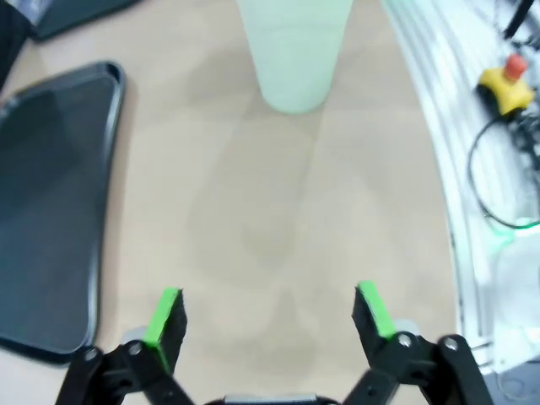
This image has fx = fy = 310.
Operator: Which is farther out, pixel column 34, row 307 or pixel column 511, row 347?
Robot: pixel column 511, row 347
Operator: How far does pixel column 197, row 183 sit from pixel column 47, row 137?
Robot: ~8.5 inches
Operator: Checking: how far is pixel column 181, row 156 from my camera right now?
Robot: ~10.6 inches
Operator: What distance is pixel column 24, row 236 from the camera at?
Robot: ~10.2 inches
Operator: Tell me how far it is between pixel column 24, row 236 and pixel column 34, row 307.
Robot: ~3.1 inches
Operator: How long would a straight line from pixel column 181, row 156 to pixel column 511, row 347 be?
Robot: ~19.0 inches
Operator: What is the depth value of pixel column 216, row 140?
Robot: ~10.7 inches
